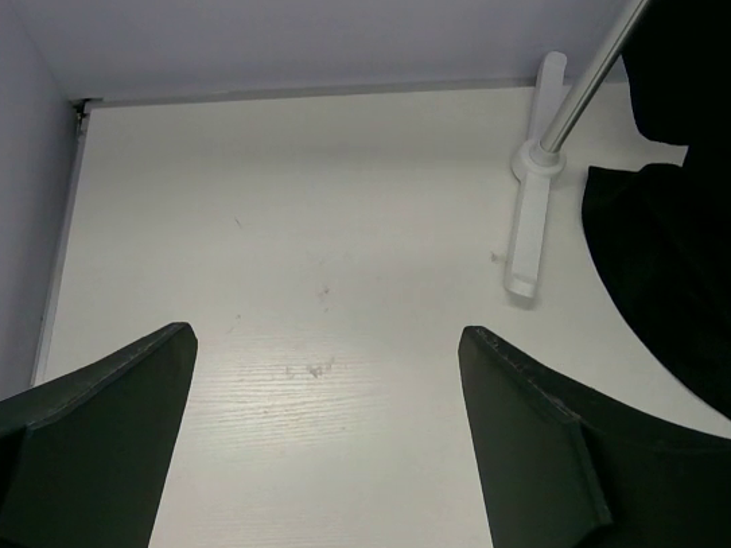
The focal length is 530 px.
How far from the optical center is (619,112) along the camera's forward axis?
27.62 inches

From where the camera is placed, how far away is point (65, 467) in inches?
3.17

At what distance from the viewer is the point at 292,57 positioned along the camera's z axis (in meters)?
0.67

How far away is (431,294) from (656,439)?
50.2cm

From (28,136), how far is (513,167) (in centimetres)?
56.6

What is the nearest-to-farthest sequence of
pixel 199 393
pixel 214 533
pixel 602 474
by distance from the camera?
pixel 602 474 → pixel 214 533 → pixel 199 393

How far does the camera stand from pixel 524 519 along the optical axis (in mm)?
97

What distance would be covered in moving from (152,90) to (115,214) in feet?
0.66

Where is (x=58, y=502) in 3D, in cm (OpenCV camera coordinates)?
(-4.8, 3.6, 7.9)

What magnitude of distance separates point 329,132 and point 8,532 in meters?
0.64

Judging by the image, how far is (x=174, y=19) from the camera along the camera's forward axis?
23.76 inches

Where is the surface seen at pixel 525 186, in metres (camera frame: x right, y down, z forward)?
(0.185, -0.101, 0.617)

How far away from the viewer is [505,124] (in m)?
0.69

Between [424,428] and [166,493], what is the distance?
0.25 metres

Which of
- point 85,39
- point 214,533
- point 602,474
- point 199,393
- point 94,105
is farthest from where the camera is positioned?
point 94,105

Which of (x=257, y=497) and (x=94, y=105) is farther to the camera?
(x=94, y=105)

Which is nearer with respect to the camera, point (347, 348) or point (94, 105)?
point (347, 348)

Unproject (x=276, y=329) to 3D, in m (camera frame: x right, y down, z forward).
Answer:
(-0.093, 0.057, 0.545)

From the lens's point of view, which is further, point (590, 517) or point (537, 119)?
point (537, 119)

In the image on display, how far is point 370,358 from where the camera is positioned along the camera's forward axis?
534 millimetres

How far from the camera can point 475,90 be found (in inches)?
28.05

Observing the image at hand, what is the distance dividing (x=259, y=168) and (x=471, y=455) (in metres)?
0.40

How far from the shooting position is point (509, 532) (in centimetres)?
10.5
